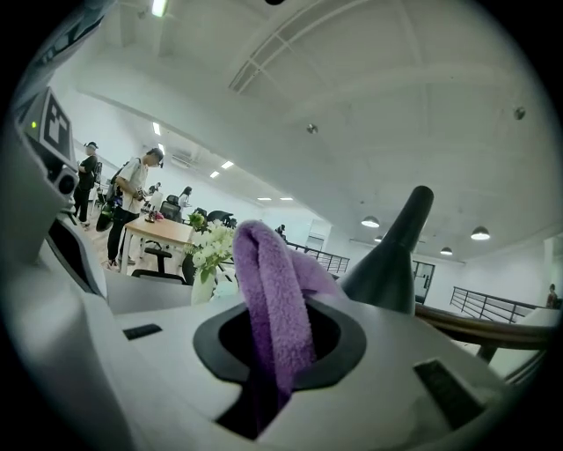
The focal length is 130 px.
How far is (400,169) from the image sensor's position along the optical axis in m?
2.364

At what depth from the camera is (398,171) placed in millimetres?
2425

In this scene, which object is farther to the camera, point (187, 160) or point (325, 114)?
point (187, 160)

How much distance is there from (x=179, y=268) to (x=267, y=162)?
8.864 ft

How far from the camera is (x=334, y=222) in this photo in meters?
4.622

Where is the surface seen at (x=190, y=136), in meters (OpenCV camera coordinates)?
(-1.551, -1.477, 1.719)

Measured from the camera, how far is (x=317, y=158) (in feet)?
10.255

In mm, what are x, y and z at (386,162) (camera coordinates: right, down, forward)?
(2369, -1406, 2415)

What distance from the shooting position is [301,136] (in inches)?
106.35

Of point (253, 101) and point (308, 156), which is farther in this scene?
point (308, 156)

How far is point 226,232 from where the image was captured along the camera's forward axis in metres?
0.390

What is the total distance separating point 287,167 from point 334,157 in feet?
3.929

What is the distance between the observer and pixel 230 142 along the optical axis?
211.0 centimetres

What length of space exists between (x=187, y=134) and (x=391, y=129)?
11.848 feet

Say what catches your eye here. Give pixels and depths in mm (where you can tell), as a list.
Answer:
- lamp [391, 255]: 130 mm
- cloth [274, 290]

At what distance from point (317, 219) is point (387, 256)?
18.609ft

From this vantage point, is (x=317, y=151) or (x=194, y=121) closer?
(x=194, y=121)

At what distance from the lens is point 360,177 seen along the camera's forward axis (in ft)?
10.326
